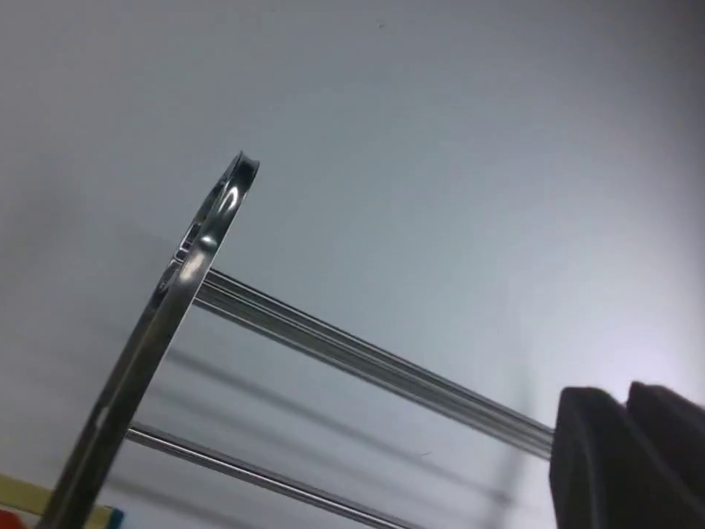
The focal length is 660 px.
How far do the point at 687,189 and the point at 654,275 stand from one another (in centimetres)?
17.8

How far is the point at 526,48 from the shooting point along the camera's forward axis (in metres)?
1.028

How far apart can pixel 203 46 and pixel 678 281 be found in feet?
2.649

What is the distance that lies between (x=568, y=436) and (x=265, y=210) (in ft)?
2.378

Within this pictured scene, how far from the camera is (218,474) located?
780 millimetres

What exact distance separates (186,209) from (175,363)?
7.02 inches

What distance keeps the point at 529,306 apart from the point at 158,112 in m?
0.560

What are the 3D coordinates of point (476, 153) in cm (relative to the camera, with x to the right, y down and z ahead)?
(17.8, -15.9, 95.5)

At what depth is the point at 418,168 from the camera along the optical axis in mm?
912

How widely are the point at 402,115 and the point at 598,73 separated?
38.3cm

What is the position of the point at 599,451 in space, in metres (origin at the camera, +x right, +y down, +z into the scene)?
(0.036, 0.027, 0.095)

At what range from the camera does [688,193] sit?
111.2 cm

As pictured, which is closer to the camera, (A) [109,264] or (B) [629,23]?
(A) [109,264]

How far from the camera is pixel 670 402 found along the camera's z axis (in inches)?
4.17

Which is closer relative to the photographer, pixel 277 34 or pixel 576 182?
pixel 277 34

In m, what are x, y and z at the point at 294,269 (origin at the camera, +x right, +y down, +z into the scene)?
(-0.071, 0.006, 0.819)

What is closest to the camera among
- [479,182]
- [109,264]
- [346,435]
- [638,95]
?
[109,264]

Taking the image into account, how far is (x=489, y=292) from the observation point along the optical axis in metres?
0.924

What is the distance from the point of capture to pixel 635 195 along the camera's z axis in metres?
1.064

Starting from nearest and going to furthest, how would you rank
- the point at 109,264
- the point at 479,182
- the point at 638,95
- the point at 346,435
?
the point at 109,264
the point at 346,435
the point at 479,182
the point at 638,95

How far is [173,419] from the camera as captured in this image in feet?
2.527

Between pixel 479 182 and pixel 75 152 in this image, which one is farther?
pixel 479 182

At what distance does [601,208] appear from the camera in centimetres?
103.2
